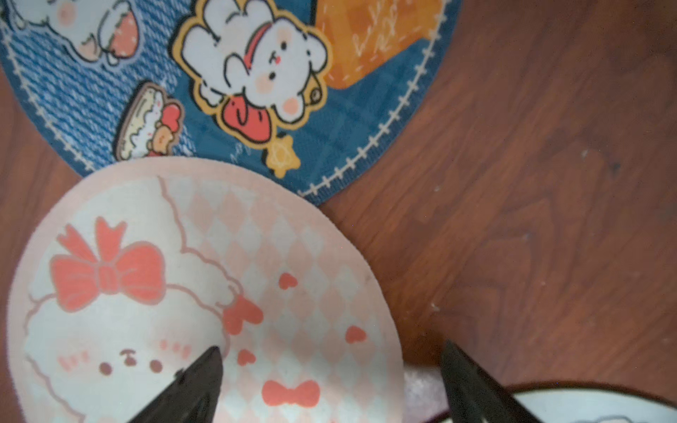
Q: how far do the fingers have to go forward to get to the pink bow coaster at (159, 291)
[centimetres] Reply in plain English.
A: In the pointing direction, the distance still to close between the jaws and the pink bow coaster at (159, 291) is 1.5 centimetres.
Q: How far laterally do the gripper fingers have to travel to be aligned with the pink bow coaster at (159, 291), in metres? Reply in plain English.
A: In the left-right direction, the pink bow coaster at (159, 291) is displaced from the claw by 0.075 metres to the left.
